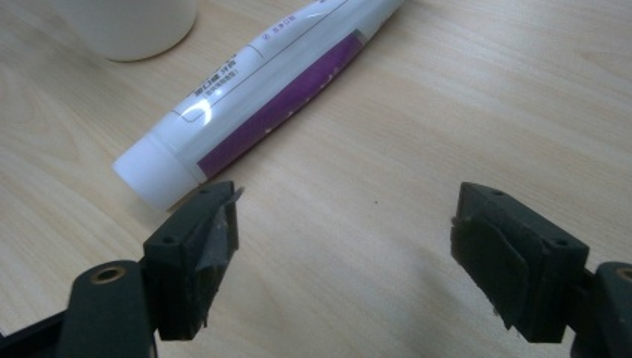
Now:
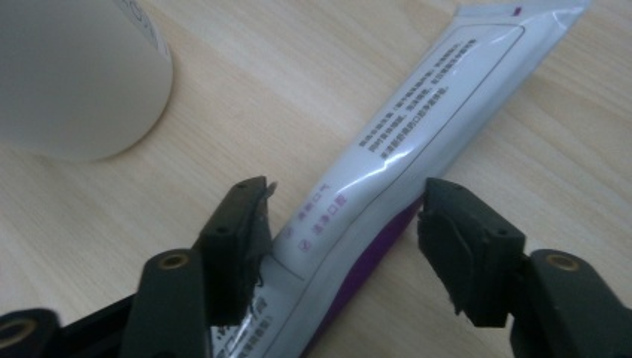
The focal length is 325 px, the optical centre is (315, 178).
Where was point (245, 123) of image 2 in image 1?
[243, 39]
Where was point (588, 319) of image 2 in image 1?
on the gripper
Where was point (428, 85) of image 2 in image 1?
out of view
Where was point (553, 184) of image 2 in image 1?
[462, 57]
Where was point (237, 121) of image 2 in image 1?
[238, 38]
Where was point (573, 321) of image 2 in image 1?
on the gripper
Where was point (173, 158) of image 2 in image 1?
[189, 59]
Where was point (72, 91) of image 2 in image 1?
out of view
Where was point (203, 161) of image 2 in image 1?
[210, 59]
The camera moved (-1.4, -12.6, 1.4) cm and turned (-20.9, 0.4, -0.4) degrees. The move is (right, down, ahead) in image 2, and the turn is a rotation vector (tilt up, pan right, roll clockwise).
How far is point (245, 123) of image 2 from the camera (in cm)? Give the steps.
Match in image 1: (243, 39)
Lens distortion: small
Without the rotation = (243, 39) rotated by (20.9, -0.4, 0.4) degrees = (222, -138)
Shift in y = -138 − 123 = -261 px
Pixels from centre = -138 − 178 = -316 px
Depth = (focal length × move down − pixels from centre × move ahead) / shift = (325 × (-12.6) − (-316) × 1.4) / (-261) = (-4095 − (-442.4)) / (-261) = -3652.6 / (-261) = 14.0 cm
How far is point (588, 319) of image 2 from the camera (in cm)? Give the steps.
Match in image 1: it moves with the camera, so can't triangulate
Depth by eye ≈ 5.1 cm
